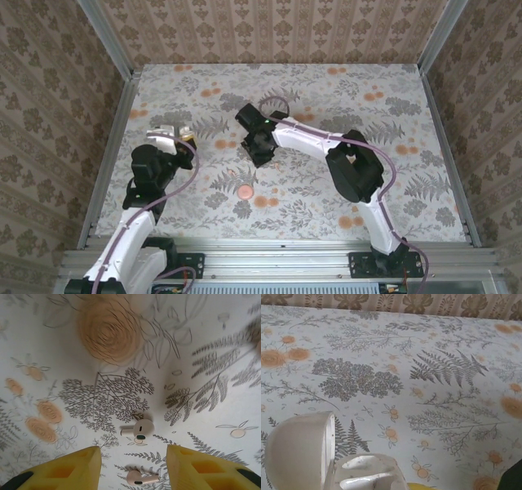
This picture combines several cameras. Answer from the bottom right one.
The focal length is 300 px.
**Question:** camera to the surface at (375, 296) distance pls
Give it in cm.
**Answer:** About 57.0 cm

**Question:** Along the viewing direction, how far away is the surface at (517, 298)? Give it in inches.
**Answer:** About 27.5 in

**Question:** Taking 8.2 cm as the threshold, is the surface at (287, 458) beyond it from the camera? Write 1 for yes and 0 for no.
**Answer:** 0

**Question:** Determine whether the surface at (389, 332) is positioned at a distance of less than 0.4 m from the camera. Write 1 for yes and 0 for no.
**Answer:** 0

